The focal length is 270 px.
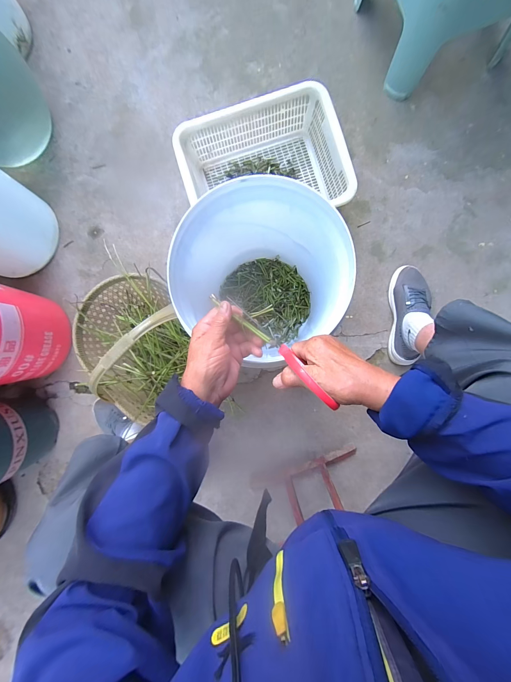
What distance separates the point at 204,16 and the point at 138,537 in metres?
1.350

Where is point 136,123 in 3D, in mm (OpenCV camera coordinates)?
(-368, -673, 836)

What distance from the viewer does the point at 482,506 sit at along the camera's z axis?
1.144 ft

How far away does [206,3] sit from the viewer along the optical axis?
33.69 inches

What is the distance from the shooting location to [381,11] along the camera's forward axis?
2.707 ft

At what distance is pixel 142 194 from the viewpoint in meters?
0.831

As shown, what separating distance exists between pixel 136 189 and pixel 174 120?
24.0 centimetres

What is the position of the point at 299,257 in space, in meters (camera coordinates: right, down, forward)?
(0.112, -0.210, 0.679)

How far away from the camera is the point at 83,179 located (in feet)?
2.766

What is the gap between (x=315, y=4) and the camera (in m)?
0.839

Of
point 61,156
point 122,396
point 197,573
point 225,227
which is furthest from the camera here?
point 61,156

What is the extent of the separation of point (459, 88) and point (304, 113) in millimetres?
490

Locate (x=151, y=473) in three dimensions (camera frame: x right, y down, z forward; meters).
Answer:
(-0.113, 0.144, 0.294)

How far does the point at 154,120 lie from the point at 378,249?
2.577 feet

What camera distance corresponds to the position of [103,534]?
26.8cm

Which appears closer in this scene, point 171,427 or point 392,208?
point 171,427

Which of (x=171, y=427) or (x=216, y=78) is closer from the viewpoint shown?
(x=171, y=427)

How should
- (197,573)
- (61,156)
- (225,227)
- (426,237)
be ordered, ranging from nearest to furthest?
(197,573) → (225,227) → (426,237) → (61,156)

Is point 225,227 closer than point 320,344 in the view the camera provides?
No

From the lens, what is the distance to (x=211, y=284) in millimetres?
686

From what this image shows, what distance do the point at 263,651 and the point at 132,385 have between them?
2.029 ft

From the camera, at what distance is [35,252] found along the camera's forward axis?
777mm

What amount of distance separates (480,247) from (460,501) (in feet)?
2.382
